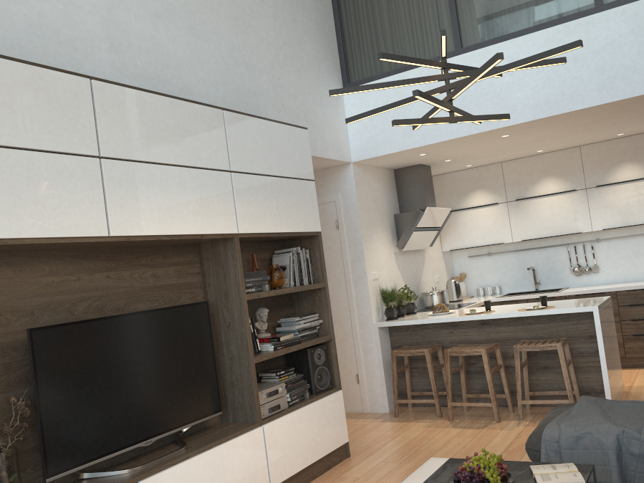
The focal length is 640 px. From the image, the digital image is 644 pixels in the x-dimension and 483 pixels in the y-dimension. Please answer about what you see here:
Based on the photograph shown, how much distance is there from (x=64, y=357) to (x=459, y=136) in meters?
3.83

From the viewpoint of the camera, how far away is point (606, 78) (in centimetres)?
496

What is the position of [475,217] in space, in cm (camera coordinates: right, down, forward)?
(183, -29, 763)

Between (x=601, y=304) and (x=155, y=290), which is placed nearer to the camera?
(x=155, y=290)

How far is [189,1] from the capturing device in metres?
4.37

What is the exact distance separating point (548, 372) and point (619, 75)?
2467 mm

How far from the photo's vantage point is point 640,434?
3.12m

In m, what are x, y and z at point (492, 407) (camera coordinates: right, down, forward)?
(1.52, 1.48, 5.67)

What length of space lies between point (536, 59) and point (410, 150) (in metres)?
3.26

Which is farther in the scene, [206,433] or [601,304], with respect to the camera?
[601,304]

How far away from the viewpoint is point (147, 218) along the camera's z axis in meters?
3.28

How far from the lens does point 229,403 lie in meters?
3.97

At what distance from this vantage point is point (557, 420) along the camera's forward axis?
3.43 m

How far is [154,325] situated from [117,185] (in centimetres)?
82

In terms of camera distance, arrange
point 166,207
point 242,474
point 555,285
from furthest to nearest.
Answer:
point 555,285, point 242,474, point 166,207

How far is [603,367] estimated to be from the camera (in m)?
5.01

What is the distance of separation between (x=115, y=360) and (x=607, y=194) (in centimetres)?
562

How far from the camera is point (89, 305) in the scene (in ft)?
10.8

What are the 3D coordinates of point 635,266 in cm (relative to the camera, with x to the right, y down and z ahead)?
(345, 27, 704)

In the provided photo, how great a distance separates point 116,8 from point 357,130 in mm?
2790

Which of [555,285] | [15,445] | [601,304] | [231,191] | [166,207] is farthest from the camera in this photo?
[555,285]

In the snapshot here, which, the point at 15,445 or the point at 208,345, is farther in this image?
the point at 208,345

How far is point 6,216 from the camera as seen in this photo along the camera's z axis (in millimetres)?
2617
